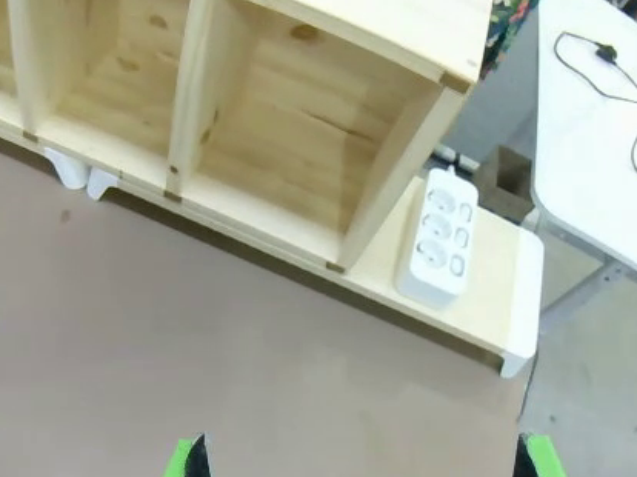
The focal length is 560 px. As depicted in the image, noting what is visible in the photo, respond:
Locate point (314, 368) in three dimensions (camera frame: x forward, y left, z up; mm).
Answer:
(589, 5, -140)

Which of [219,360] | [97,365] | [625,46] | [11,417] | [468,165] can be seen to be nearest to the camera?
[11,417]

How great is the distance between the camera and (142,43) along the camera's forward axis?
65.5 cm

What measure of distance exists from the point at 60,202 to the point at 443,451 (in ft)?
1.727

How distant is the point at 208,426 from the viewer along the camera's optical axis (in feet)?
1.710

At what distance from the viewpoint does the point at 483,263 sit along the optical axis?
675 millimetres

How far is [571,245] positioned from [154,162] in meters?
2.033

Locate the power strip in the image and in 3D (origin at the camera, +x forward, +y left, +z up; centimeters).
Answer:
(442, 236), at (62.3, -14.1, 0.4)

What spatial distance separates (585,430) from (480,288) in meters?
1.443

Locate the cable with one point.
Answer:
[605, 53]

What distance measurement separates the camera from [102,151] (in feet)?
1.891

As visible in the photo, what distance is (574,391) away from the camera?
1808 mm

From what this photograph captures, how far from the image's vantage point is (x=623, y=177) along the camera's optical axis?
3.350 feet

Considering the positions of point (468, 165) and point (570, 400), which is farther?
point (468, 165)

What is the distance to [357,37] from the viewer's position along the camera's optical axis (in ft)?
1.242

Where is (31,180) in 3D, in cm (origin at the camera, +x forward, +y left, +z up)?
(61.2, 34.7, 7.6)

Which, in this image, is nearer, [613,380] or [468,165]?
[613,380]

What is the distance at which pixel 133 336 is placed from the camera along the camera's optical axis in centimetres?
55.0

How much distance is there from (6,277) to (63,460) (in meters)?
0.210
